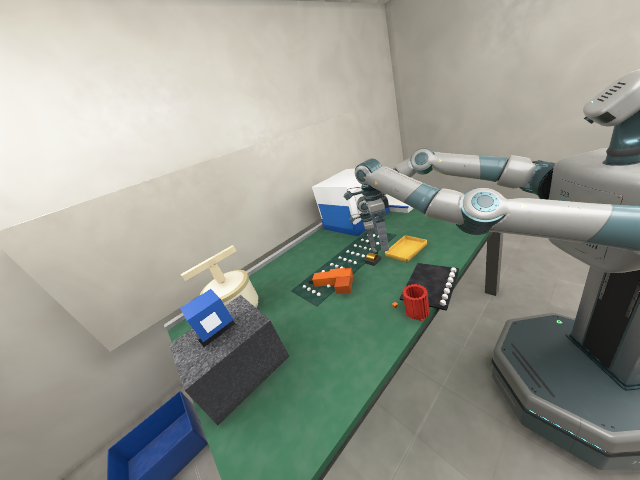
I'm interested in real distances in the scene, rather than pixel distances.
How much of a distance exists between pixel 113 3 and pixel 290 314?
191.2 centimetres

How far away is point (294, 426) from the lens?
68.5 centimetres

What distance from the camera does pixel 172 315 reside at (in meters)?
1.71

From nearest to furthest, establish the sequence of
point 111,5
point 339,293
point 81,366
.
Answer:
point 339,293
point 111,5
point 81,366

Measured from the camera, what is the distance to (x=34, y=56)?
1.12 m

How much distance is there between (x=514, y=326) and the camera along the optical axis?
1.22m

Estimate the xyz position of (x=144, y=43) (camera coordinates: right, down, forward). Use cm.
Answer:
(-103.1, -115.4, 136.7)

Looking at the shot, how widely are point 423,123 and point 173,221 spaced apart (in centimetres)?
295.8

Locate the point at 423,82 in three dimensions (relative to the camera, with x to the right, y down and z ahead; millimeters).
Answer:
(1190, -1810, 2674)

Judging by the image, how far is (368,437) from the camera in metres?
1.20

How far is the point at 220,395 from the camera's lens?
73.8 cm

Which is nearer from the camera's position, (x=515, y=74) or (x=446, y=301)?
(x=446, y=301)

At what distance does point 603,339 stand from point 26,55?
9.337 feet

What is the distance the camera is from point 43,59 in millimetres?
1142

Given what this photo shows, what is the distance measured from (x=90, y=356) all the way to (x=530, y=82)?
399.9cm

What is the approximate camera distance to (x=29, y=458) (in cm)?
134.8

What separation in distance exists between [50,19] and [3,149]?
0.67m

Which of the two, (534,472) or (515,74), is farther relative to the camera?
(515,74)

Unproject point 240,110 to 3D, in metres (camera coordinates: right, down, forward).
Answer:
(-0.607, -0.989, 1.777)

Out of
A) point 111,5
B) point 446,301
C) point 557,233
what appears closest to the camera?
point 557,233

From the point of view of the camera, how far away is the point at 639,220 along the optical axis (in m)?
0.47

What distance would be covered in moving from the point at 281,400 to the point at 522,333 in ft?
4.02

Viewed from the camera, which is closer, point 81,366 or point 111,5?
point 111,5
